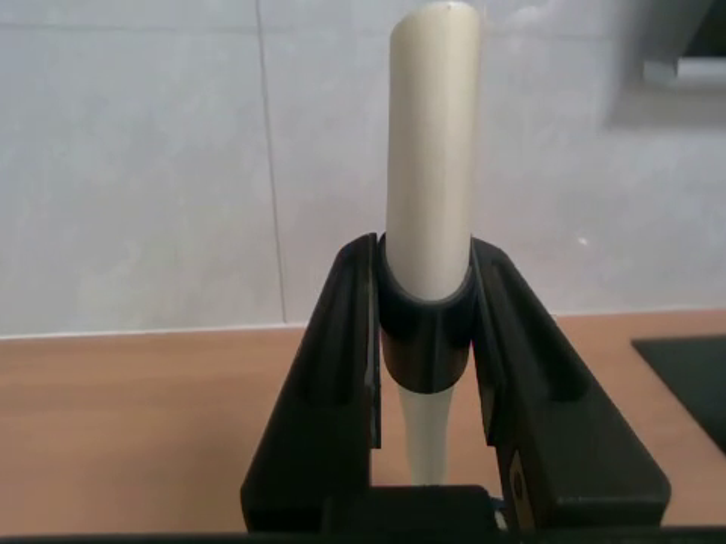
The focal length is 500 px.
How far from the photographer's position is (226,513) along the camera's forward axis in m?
0.463

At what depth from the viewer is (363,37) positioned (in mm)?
572

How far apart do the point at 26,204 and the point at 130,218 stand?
12.2cm

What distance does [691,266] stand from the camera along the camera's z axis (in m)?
0.771

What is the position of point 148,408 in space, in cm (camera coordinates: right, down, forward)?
(-24.3, 15.6, 56.8)

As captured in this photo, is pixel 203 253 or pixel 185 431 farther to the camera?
pixel 203 253

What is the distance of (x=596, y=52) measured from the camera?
1.986 feet

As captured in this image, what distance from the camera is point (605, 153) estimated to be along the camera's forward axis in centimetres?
68.4

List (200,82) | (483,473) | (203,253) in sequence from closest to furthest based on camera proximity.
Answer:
(483,473), (200,82), (203,253)

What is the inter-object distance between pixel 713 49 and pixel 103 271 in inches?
31.82

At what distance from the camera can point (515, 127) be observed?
2.130 ft

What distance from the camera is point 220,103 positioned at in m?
0.594

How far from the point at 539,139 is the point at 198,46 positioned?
0.442m

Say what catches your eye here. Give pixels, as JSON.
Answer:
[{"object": "cream-handled utensil", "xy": [431, 136]}]

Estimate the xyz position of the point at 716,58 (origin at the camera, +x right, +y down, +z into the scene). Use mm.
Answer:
(395, -240, 530)

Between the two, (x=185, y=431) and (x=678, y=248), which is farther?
(x=678, y=248)

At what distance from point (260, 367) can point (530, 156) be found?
0.460 meters

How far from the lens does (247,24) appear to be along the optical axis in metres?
0.553
